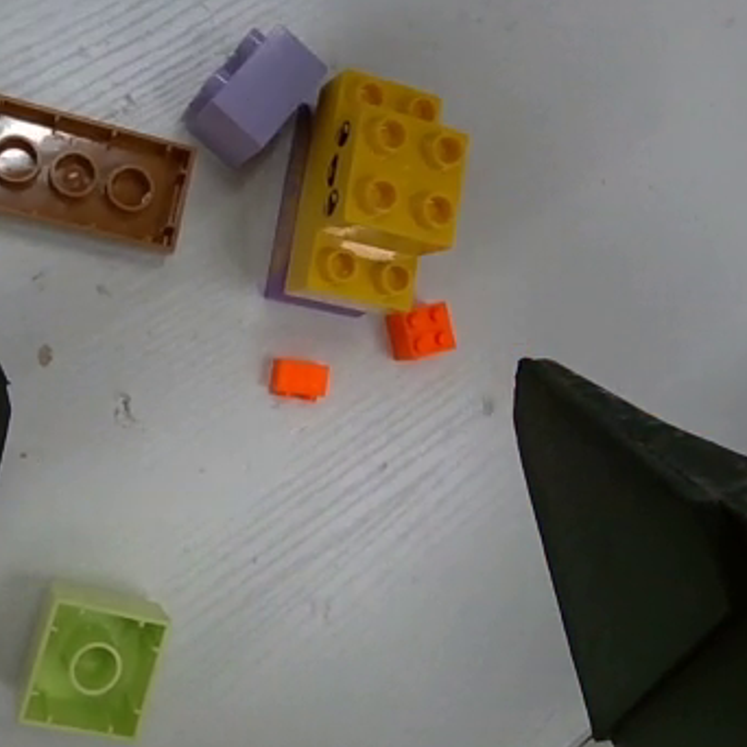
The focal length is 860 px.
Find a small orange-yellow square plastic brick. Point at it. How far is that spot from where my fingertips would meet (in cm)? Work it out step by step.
Where the fingertips would meet: pixel (254, 378), depth ~ 14.9 cm
Small orange-yellow square plastic brick: pixel (420, 333), depth ~ 26.8 cm
Ahead = object depth - fingertip depth = 26.8 - 14.9 = 11.9 cm
Right of the fingertips ~ 4.7 cm
Down from the fingertips ~ -0.1 cm
Distance = sqrt(ahead**2 + right**2 + down**2) = sqrt(11.9**2 + 4.7**2 + (-0.1)**2) = 12.8 cm
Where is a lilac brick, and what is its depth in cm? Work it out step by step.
Position in the image: (269, 77)
Opposite edges: (210, 148), (301, 44)
Size in the image = sqrt((301 - 210)**2 + (148 - 44)**2) = 138 px
Actual size ~ 3.9 cm
Distance from the camera = focal length * actual size / size in the image = 860 * 3.9 / 138 = 24.3 cm
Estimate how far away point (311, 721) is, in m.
0.259
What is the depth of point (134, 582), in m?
0.246
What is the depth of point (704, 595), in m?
0.082
